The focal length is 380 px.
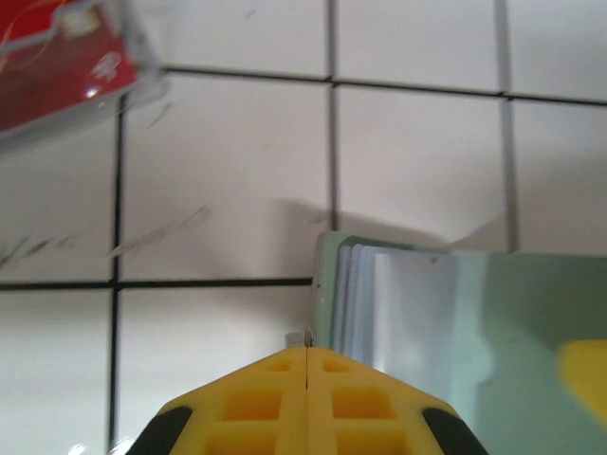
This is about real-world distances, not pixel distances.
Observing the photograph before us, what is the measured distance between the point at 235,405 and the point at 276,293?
10.5cm

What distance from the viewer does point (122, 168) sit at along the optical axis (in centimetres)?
16.8

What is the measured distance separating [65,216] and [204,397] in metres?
0.132

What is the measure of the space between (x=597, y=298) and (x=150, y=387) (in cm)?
22.8

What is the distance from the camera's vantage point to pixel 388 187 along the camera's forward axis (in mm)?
190

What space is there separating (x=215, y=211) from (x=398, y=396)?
126 millimetres

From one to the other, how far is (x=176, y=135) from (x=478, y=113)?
6.21 inches

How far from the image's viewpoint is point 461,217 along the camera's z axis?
0.196 meters

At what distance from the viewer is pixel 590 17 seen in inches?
8.68

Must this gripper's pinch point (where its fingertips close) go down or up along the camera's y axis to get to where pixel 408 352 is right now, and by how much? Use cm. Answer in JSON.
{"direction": "down", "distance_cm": 2.3}

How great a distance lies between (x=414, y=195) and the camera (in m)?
0.192

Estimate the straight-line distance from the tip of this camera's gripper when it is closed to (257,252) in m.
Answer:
0.088

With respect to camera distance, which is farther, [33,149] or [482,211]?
[482,211]

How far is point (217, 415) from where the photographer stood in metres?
0.063

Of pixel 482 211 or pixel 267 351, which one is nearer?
pixel 267 351

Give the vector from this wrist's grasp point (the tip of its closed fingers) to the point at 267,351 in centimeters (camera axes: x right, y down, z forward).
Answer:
(-1.7, 2.2, 7.9)

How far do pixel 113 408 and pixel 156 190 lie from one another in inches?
3.80

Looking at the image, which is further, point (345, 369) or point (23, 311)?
point (23, 311)

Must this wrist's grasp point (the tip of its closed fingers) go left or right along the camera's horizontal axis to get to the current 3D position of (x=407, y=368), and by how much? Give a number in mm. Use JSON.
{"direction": "right", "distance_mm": 48}

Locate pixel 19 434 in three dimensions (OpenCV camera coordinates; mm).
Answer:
(-116, 84, 153)

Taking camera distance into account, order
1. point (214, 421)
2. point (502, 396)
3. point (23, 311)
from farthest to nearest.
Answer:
point (502, 396), point (23, 311), point (214, 421)

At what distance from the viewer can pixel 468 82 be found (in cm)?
20.3

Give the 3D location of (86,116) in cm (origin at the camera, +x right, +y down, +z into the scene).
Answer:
(-9.6, -5.1, 16.6)

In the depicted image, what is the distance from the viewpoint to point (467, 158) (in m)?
0.199

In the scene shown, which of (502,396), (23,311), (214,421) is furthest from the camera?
(502,396)

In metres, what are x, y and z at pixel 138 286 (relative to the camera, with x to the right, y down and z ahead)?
(-0.072, 0.025, 0.165)

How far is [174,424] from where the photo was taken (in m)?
0.060
